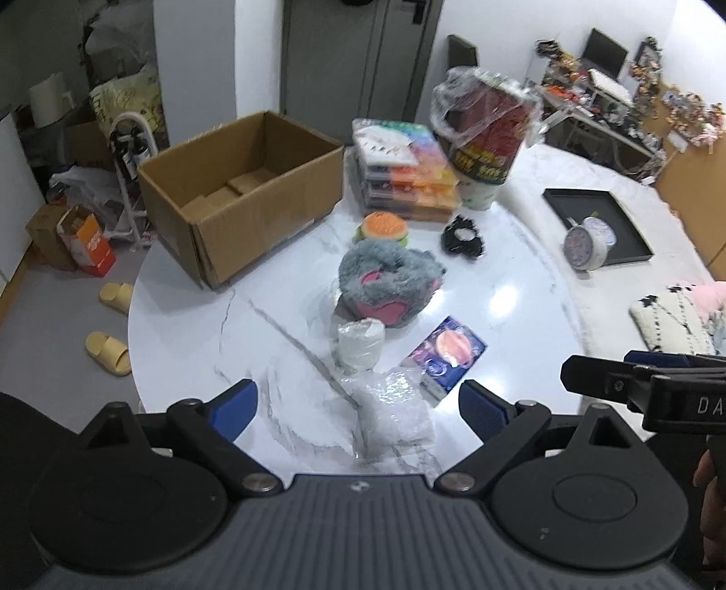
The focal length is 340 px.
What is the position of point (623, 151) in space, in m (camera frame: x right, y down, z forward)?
(1.762, -1.013, 1.563)

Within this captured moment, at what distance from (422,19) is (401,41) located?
0.171 m

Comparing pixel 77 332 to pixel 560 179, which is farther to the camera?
pixel 560 179

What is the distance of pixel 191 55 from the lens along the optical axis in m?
0.659

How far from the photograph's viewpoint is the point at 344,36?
133.4cm

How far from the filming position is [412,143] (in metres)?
0.462

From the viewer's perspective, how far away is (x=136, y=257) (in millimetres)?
1180

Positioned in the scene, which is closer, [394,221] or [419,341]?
[419,341]

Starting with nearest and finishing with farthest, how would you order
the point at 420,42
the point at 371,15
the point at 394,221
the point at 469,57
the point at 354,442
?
1. the point at 354,442
2. the point at 394,221
3. the point at 469,57
4. the point at 371,15
5. the point at 420,42

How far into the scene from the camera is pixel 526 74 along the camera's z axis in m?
1.444

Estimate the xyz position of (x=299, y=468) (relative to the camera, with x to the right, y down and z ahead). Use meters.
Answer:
(-0.050, 0.135, 0.250)

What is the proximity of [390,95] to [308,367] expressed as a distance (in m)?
1.824

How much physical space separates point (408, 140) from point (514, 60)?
1.658 m

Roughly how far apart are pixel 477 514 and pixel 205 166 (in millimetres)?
455

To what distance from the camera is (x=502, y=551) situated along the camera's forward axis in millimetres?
40

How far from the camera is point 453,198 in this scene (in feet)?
1.414

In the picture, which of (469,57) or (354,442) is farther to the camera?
(469,57)

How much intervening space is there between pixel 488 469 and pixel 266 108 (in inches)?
62.22

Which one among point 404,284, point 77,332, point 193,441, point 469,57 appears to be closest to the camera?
point 193,441

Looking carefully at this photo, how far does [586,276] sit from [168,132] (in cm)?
136.3

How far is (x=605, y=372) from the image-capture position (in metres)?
0.120

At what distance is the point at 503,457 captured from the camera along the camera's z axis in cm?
6.7

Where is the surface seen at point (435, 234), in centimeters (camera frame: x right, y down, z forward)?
(10.3, -9.3, 44.3)
